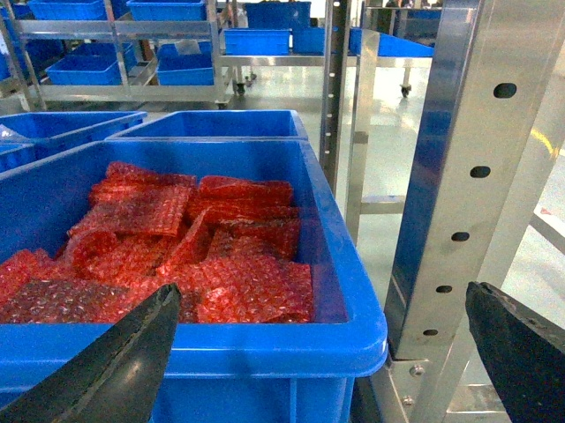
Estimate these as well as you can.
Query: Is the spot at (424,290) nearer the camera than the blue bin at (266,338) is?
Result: Nope.
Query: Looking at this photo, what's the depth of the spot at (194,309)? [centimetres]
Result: Estimated at 28.6cm.
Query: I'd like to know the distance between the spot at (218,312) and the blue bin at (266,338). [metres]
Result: Somewhere around 0.134m.
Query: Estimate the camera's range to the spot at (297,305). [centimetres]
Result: It's about 27.8cm away.
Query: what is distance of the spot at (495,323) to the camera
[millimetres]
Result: Roughly 89mm from the viewpoint.
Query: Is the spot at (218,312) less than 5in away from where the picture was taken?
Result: Nope.
